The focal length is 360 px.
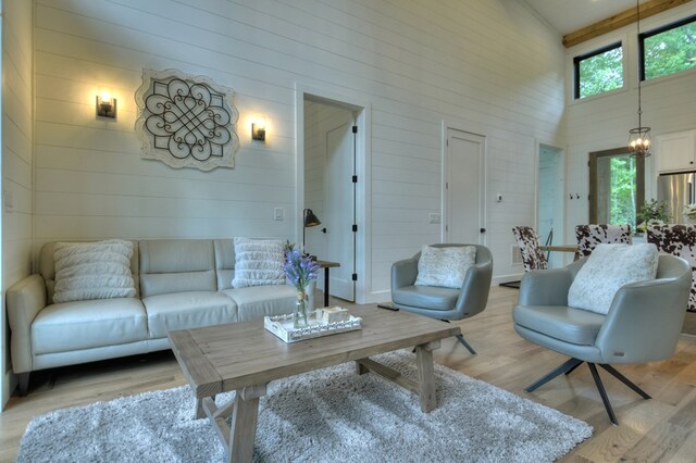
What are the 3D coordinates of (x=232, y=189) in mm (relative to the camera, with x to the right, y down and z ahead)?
(-1148, -415, 3553)

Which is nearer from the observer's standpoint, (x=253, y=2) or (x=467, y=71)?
(x=253, y=2)

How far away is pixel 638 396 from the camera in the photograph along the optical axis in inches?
83.0

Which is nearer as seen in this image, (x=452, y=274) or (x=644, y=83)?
(x=452, y=274)

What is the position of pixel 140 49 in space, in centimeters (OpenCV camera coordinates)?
(-180, -158, 311)

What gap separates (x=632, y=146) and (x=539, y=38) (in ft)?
11.0

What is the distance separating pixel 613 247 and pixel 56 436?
3.30m

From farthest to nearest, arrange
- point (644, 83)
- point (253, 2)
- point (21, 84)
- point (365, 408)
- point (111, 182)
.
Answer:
point (644, 83) → point (253, 2) → point (111, 182) → point (21, 84) → point (365, 408)

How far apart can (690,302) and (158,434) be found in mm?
4136

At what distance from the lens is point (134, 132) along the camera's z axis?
3.08 metres

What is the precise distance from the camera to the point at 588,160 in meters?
6.93

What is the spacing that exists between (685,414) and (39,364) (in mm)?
3610

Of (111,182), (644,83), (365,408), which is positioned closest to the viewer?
(365,408)

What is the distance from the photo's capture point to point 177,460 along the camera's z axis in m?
1.48

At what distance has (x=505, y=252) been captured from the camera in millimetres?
6082

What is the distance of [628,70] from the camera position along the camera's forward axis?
6348 millimetres

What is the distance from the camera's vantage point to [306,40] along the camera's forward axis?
13.1 ft

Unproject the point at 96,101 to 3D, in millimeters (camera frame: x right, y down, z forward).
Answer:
(-2065, -1066, 2939)

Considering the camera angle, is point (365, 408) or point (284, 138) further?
point (284, 138)

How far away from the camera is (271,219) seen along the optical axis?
377cm

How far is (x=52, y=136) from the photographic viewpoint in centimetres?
279

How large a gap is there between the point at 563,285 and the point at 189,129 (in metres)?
3.35

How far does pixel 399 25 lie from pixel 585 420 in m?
4.74
